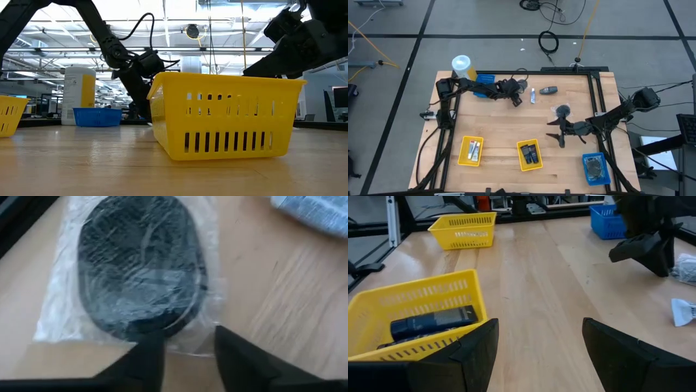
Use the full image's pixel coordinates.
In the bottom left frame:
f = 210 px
Measured from the camera, the thin white tube at pixel <324, 206> is 107 millimeters away.
In the real scene, the surface at <88, 238> and the thin white tube at pixel <324, 206> are separated by 128 millimeters, point to point.
Along the camera's viewing axis, the surface at <158, 206> is 127 millimeters out.
